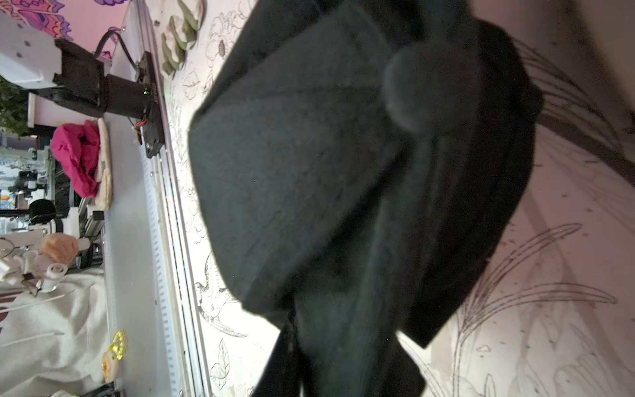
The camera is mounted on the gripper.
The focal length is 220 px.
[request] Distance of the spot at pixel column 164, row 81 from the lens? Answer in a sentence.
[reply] Seen from the camera, the spot at pixel column 164, row 81 lies at a depth of 41.3 cm.
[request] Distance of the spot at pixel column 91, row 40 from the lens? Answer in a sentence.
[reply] Seen from the camera, the spot at pixel column 91, row 40 lies at a depth of 59.1 cm.
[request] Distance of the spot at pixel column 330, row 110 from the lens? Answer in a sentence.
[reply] Seen from the camera, the spot at pixel column 330, row 110 lies at a depth of 5.0 cm.
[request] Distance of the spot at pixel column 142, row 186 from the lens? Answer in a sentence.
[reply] Seen from the camera, the spot at pixel column 142, row 186 lies at a depth of 47.4 cm.
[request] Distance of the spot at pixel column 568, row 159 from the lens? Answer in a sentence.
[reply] Seen from the camera, the spot at pixel column 568, row 159 lies at a depth of 10.4 cm.
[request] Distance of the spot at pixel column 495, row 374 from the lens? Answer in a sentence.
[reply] Seen from the camera, the spot at pixel column 495, row 374 lies at a depth of 12.0 cm.
